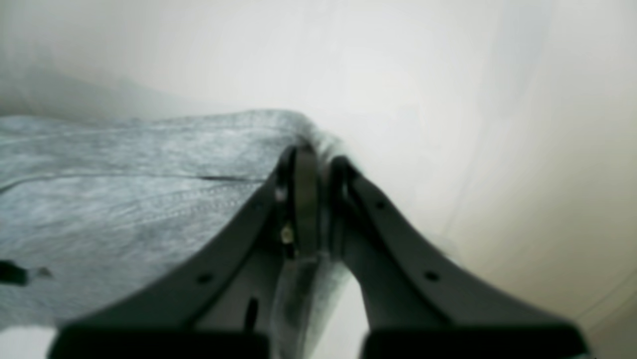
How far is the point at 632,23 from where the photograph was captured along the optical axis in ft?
0.788

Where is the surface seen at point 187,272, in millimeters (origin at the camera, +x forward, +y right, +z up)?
(59, -29, -20)

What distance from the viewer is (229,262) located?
63 mm

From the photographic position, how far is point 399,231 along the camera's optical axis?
0.073m

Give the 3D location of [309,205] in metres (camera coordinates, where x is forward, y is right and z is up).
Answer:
(0.094, -0.003, -0.009)

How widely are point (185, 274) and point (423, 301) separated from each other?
0.050 metres

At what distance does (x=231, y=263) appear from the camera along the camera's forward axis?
6.3 centimetres

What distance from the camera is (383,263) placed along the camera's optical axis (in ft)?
0.228

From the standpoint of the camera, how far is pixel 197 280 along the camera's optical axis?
5.7 cm

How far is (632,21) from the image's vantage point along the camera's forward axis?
0.239m

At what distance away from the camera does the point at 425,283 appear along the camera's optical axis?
5.6 cm

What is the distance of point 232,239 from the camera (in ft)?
0.233

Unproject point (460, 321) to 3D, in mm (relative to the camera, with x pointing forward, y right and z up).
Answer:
(47, 25, -25)
